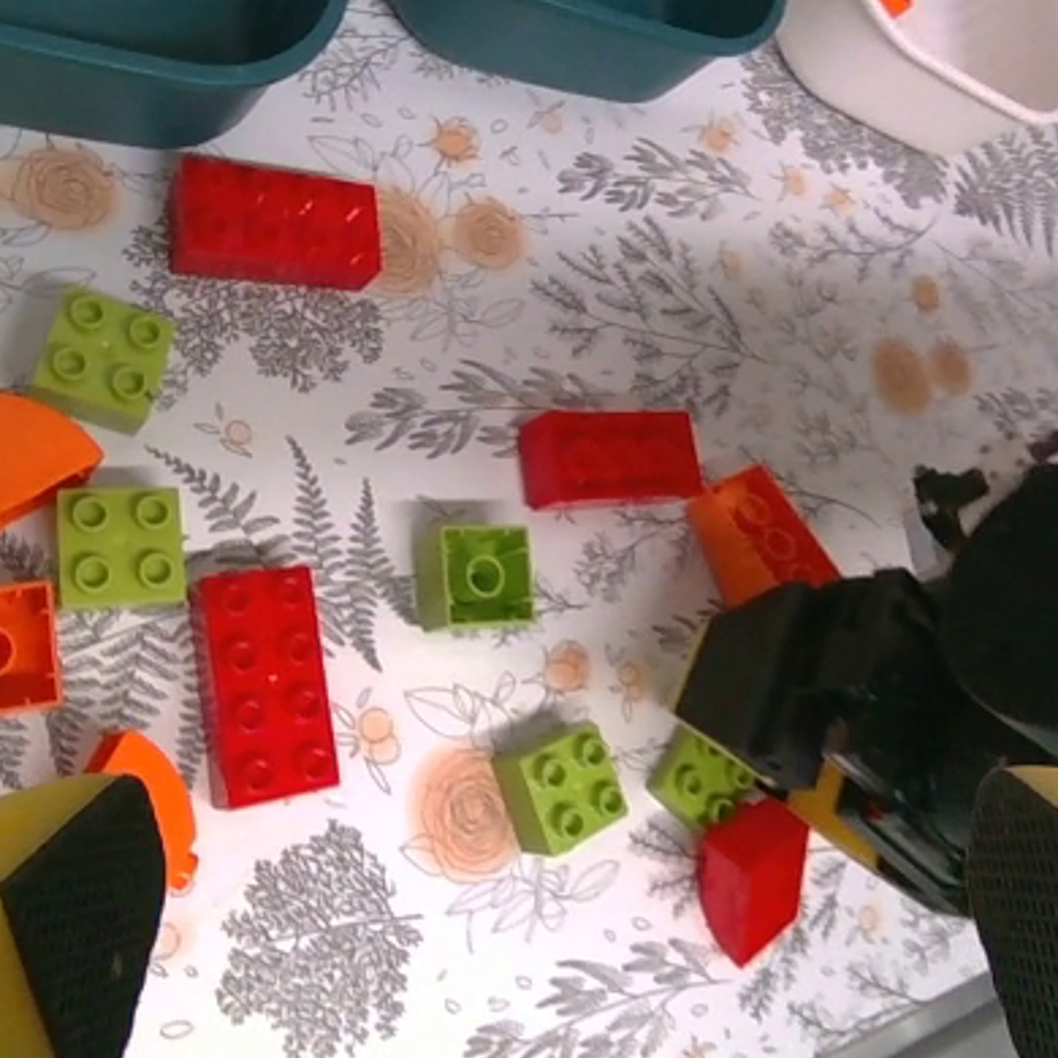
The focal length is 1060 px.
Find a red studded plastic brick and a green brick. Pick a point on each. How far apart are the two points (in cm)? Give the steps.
Red studded plastic brick: at (259, 226), depth ≈ 32.8 cm
Green brick: at (562, 790), depth ≈ 33.1 cm
Offset across the image ≈ 20.0 cm
Depth offset = 33.1 - 32.8 = 0.3 cm
Straight-line distance = sqrt(offset across the image^2 + depth offset^2) = sqrt(20.0^2 + 0.3^2) = 20.0 cm
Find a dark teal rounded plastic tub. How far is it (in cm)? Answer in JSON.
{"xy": [128, 9], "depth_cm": 34.0}
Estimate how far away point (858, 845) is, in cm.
33.6
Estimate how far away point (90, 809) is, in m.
0.08
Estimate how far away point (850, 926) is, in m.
0.40
